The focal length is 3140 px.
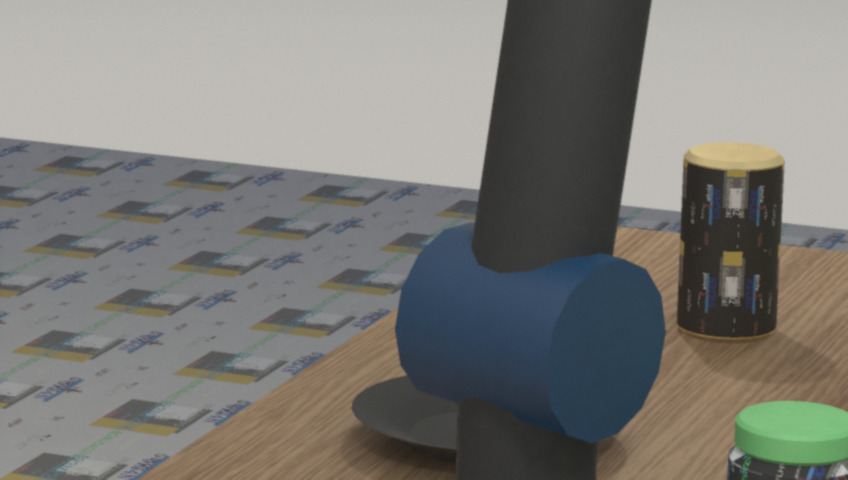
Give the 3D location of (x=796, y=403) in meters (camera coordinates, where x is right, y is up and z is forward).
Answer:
(0.185, -0.081, 1.563)

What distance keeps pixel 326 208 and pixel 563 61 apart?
15.857 ft

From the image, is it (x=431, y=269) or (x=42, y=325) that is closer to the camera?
(x=431, y=269)

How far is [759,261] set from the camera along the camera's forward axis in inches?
80.52

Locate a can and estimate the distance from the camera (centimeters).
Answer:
(730, 242), 203.8 centimeters

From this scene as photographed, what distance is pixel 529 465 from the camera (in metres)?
1.509

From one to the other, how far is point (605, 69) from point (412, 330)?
158 mm

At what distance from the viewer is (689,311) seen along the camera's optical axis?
2063 millimetres

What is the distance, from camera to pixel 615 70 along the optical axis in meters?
1.485

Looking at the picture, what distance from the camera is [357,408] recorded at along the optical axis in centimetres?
184.0

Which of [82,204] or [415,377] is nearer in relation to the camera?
[415,377]

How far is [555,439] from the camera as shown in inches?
59.38

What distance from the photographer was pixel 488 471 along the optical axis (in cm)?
151.6

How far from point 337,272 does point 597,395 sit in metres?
4.335

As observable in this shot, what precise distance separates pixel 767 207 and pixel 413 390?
11.55 inches

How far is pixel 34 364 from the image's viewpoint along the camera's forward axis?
5.213 m

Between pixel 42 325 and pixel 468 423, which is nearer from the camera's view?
pixel 468 423

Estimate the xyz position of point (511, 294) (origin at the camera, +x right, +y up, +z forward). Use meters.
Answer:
(0.041, -0.026, 1.486)
